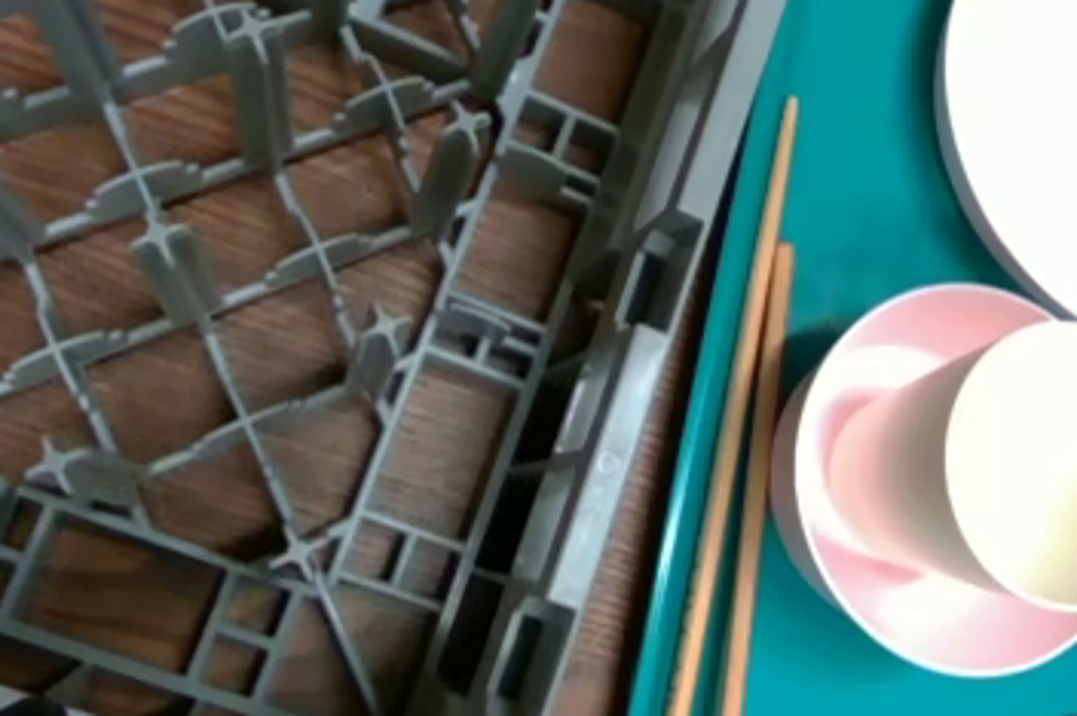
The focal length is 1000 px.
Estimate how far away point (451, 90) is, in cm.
31.5
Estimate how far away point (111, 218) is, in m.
0.292
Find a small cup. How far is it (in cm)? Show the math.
Position in the image: (1008, 463)
Opposite edges: (978, 584), (1054, 323)
Size in the image = √((1054 − 978)² + (584 − 323)²) = 272 px
Actual size ≈ 7.3 cm
Depth = focal length × actual size ÷ size in the image = 1000 × 7.3 ÷ 272 = 26.8 cm
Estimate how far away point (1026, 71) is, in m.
0.373
